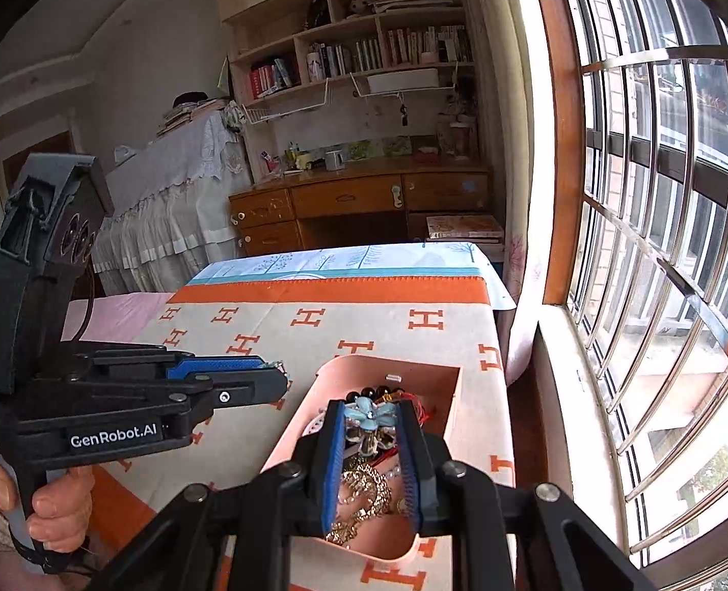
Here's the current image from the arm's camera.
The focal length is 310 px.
**Question:** depth check: the point at (494, 404) vs the point at (281, 216), which is farther
**Answer:** the point at (281, 216)

**Question:** Please compare the pink tray at (358, 365) and the wooden desk at (358, 201) and say which is nearer to the camera.
**Answer:** the pink tray

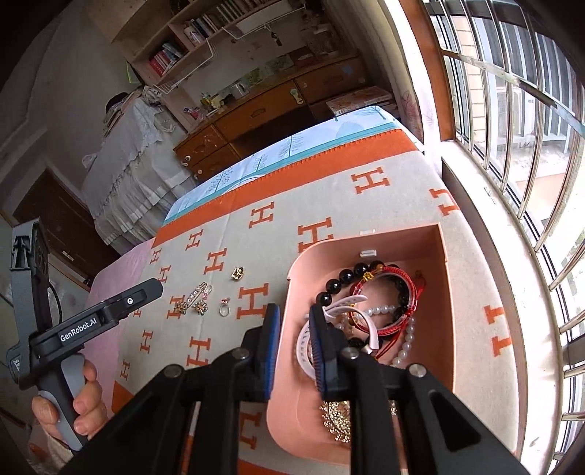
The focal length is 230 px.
**Question:** depth check: the pink jewelry box at (448, 292) vs the point at (394, 136), which is farther
**Answer:** the point at (394, 136)

**Question:** Please compare the white strap at (372, 329) and the point at (308, 336) and say which is nearer to the camera.
**Answer:** the white strap at (372, 329)

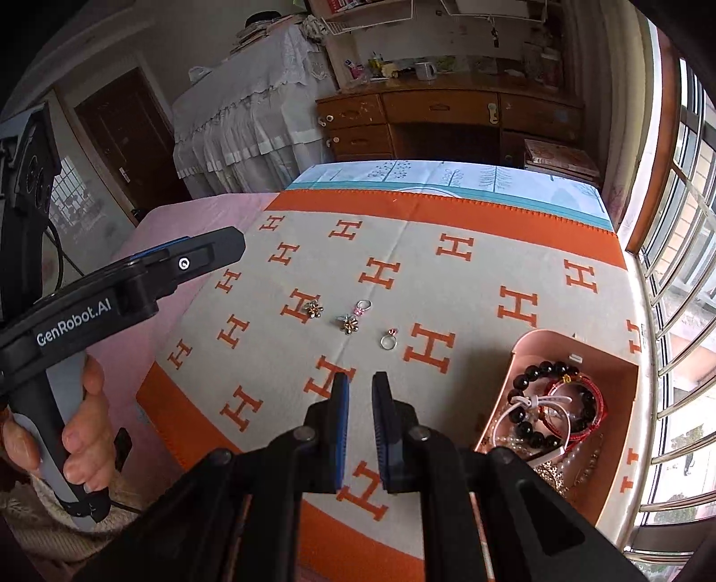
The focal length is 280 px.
**Question:** depth check: the point at (505, 233) vs the pink tray at (528, 342), which is farther
**Answer:** the point at (505, 233)

**Question:** Please compare the H-patterned blanket at (448, 286) and the point at (227, 297) and say which is nearer to the camera.
**Answer:** the H-patterned blanket at (448, 286)

